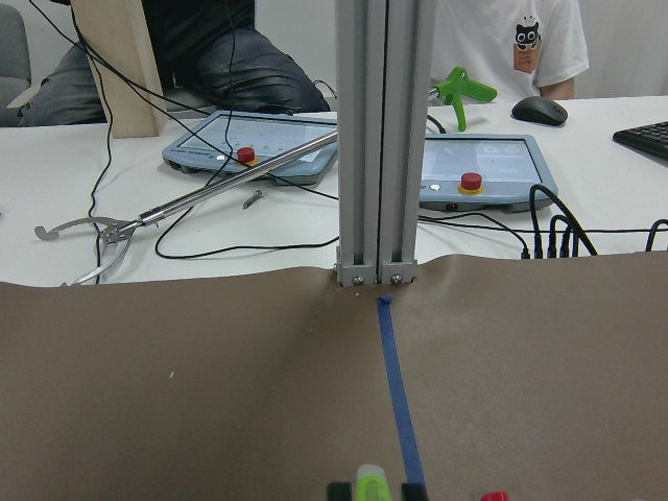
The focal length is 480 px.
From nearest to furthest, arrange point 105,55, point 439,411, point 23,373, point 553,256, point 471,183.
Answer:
point 439,411 < point 23,373 < point 553,256 < point 471,183 < point 105,55

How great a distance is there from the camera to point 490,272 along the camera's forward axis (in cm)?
42.7

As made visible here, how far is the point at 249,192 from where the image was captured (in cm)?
78.1

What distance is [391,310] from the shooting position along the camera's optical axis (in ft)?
1.29

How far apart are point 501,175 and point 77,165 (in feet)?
2.43

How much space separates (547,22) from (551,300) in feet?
3.43

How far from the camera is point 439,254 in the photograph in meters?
0.63

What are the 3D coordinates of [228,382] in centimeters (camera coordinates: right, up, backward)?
(-7.6, -9.5, -34.3)

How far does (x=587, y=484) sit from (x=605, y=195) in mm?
579

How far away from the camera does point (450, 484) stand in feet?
0.92

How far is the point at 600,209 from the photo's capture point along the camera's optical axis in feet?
2.33

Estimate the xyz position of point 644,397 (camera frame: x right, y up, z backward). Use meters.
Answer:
(0.209, -0.100, -0.323)

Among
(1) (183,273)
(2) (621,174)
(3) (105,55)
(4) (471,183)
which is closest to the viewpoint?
(1) (183,273)

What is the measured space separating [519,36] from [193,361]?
116.1 centimetres

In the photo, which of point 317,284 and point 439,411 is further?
point 317,284

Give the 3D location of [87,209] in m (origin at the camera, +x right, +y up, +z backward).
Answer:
(-0.388, 0.062, -0.756)

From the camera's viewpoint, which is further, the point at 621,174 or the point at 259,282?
the point at 621,174

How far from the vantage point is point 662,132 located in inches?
34.21

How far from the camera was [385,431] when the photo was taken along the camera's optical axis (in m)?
0.31

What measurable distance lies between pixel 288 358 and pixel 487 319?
0.528 ft

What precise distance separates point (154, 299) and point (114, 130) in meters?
0.68

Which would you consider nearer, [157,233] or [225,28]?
[157,233]

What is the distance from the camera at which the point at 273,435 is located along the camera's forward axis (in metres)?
0.31
